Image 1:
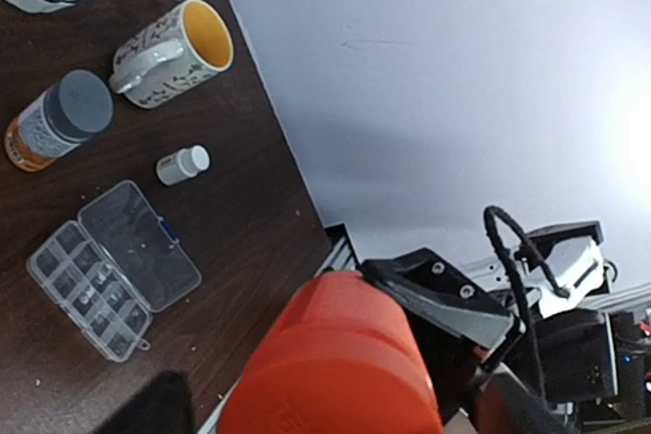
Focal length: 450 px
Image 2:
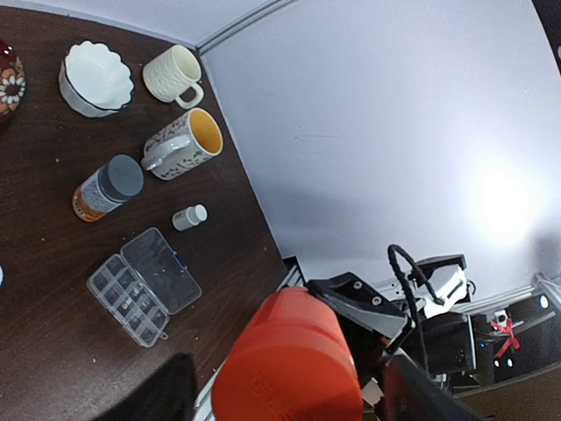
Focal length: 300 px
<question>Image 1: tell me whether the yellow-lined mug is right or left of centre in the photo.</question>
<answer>left</answer>
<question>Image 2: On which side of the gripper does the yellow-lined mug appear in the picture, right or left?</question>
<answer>left</answer>
